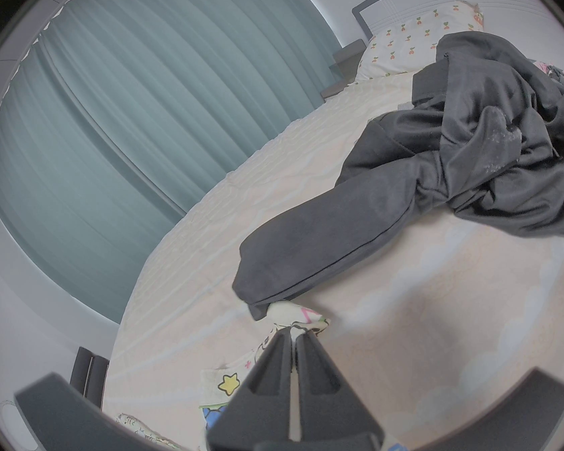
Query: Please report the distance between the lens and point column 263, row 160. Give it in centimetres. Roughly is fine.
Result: 62 cm
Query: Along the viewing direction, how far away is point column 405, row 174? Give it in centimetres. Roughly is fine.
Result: 9 cm
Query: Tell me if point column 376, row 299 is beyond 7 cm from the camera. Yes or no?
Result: yes
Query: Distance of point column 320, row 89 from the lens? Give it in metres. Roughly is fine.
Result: 1.13 m
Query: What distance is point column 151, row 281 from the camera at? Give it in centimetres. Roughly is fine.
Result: 54 cm
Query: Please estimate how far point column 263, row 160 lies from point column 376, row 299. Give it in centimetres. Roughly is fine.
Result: 60 cm
